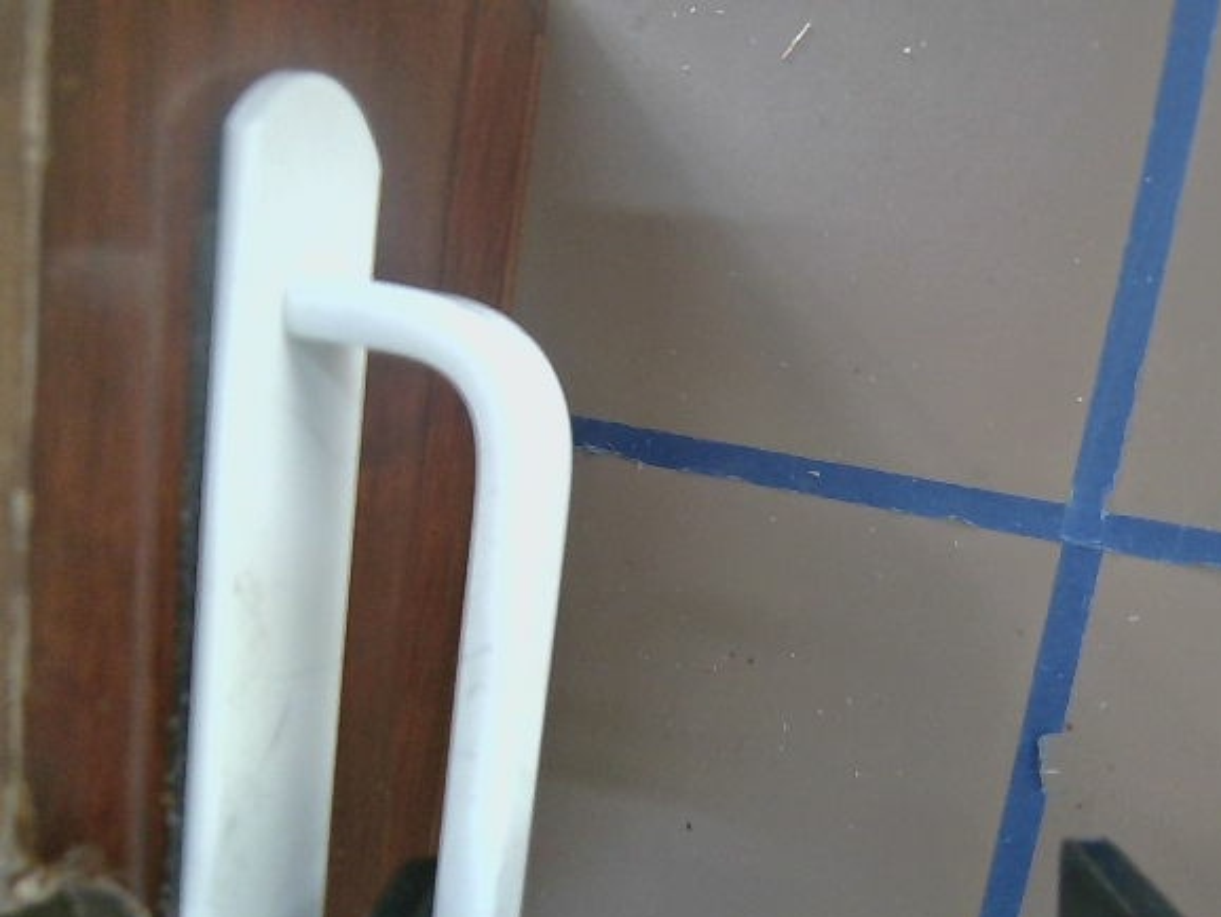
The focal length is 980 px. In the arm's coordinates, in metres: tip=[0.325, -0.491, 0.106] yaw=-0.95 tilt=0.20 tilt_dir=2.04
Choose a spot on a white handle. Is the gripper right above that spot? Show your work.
White handle: pixel (303, 167)
Going straight down, the gripper lands at: (807, 693)
Error right in the image ≈ -0.047 m
Error up in the image ≈ 0.103 m
Image right, in the arm's axes = (cos(yaw), sin(yaw)) = (cos(-0.95), sin(-0.95)) = (0.582, -0.813)
Image up, in the arm's axes = (-sin(yaw), cos(yaw)) = (0.813, 0.582)
Move = error right × image right + error up × image up = -0.047 × (0.582, -0.813) + 0.103 × (0.813, 0.582) = (0.056, 0.098) m
Target = tip + move = (0.325, -0.491) + (0.056, 0.098) = (0.381, -0.393) m
Length of the move = √(0.056² + 0.098²) = 0.113 m
Lined up (within 0.02 m)? 0.113 ≥ 0.02, so no
